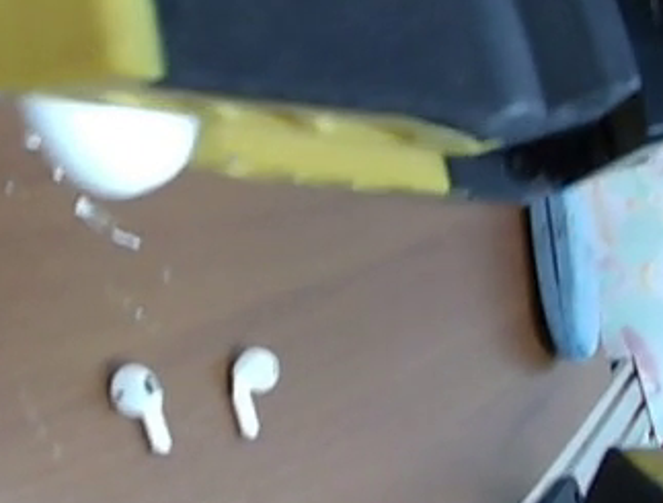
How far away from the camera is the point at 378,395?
1.313 feet

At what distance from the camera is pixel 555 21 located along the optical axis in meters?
0.08

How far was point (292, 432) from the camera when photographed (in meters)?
0.35

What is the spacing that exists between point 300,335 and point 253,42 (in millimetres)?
295

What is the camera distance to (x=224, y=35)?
0.260ft

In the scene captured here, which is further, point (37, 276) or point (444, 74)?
point (37, 276)

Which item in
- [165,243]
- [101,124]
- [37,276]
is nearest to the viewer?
[101,124]

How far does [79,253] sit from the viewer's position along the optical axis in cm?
28.7

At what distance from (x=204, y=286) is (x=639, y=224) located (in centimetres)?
48.3

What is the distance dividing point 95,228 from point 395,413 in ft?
0.59

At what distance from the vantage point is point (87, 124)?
116mm

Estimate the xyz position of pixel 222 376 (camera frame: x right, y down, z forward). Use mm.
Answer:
(-40, 48, 324)

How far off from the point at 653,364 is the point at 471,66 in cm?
70.0

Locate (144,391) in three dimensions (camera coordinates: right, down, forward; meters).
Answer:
(-0.061, 0.048, 0.285)

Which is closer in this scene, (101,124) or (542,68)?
(542,68)

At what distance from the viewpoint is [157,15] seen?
8.0 cm

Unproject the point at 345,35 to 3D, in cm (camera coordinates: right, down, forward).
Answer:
(0.2, -2.0, 7.8)

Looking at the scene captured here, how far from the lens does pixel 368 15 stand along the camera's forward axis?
0.255ft

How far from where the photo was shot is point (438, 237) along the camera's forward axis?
491mm

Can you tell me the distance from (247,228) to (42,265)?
107mm

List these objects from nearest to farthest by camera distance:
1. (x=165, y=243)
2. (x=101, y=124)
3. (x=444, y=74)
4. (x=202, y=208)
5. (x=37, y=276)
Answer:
(x=444, y=74)
(x=101, y=124)
(x=37, y=276)
(x=165, y=243)
(x=202, y=208)

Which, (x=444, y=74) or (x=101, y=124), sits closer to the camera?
(x=444, y=74)

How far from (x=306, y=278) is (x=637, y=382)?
0.43m
